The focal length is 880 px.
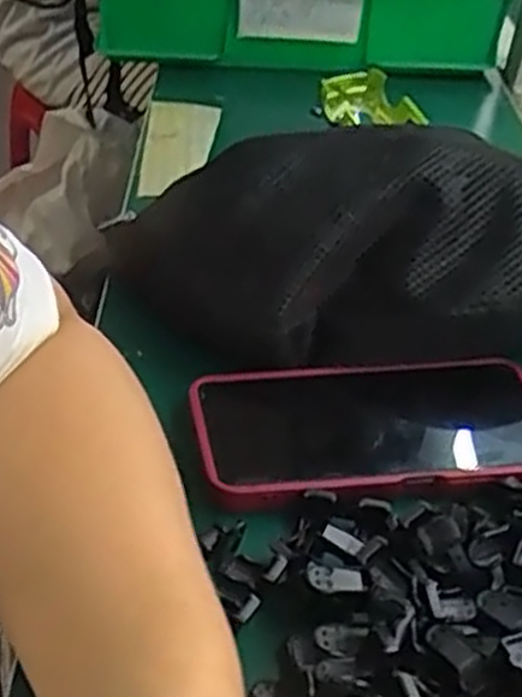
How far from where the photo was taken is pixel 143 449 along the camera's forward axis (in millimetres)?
311

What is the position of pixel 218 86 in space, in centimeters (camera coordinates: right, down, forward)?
(-3.9, -23.0, 80.5)

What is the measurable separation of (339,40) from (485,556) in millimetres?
558

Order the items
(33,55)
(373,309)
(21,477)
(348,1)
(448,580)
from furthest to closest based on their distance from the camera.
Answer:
(33,55) > (348,1) > (373,309) > (448,580) > (21,477)

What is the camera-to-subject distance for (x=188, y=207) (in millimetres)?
469

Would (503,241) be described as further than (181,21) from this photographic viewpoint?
No

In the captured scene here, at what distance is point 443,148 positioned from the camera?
470 mm

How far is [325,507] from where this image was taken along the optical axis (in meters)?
0.376

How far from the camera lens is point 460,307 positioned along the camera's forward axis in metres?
0.423

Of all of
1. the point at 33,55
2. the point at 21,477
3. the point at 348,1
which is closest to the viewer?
the point at 21,477

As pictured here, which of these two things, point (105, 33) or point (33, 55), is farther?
point (33, 55)

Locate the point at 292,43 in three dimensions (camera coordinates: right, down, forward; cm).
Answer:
(2.5, -25.5, 77.8)

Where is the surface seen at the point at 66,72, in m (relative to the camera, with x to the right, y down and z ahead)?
(-0.304, -0.427, 1.392)

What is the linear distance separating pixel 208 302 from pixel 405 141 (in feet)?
0.436

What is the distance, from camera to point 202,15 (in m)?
0.774

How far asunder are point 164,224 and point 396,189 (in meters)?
0.121

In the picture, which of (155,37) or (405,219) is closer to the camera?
(405,219)

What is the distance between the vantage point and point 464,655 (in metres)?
0.306

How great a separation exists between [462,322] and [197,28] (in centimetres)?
46.2

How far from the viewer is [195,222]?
468mm

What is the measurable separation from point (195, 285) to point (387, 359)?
10.3 cm

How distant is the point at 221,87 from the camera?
80.1 centimetres

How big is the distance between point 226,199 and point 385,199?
3.11 inches
